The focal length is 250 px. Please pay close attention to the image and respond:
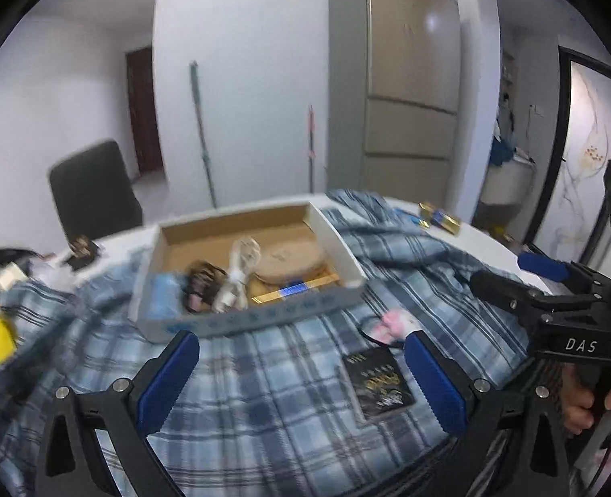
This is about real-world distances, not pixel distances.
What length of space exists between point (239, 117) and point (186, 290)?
1221 mm

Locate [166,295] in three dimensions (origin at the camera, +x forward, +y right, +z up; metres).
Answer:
(0.233, -0.150, -0.049)

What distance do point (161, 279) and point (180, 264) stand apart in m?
0.066

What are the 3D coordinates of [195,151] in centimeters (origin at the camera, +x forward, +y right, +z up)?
(120.6, -60.9, 54.8)

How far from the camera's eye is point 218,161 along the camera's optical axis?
1.284m

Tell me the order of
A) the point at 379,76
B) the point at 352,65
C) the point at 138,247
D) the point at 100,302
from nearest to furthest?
the point at 100,302
the point at 138,247
the point at 379,76
the point at 352,65

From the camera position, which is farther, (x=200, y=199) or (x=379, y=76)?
(x=200, y=199)

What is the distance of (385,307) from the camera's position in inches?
10.45

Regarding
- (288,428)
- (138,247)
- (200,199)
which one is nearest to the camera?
(288,428)

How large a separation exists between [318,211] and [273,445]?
300 mm

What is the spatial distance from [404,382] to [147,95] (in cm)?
428.8

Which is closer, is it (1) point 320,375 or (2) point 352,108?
(1) point 320,375

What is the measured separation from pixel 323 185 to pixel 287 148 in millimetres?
349

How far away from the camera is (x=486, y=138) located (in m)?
1.143

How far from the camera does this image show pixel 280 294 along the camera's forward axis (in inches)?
9.15

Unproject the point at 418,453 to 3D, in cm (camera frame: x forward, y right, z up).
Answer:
(13.1, 9.2, -16.2)

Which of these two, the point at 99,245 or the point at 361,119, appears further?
the point at 361,119

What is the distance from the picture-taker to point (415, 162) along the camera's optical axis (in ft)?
3.421

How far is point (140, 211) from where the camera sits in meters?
1.049

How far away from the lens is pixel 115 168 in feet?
2.474

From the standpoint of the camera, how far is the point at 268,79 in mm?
1100

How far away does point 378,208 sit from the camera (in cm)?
44.6

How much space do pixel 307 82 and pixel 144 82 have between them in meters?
3.223
